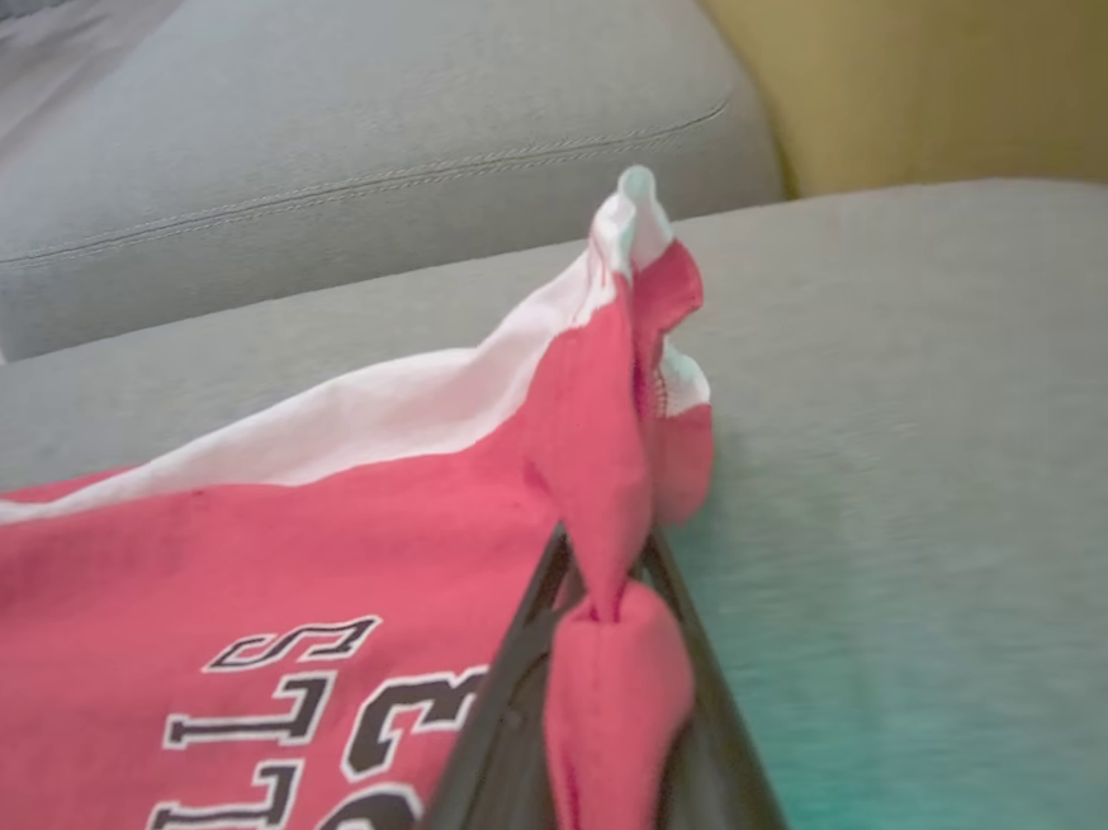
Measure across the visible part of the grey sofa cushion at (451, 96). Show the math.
Physical size ≈ 50.2 cm
Edges: (6, 189), (721, 40)
Apparent size = √((721 - 6)² + (189 - 40)²) = 730 px
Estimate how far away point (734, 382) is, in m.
0.173
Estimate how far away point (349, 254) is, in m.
0.388
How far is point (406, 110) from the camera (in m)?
0.381
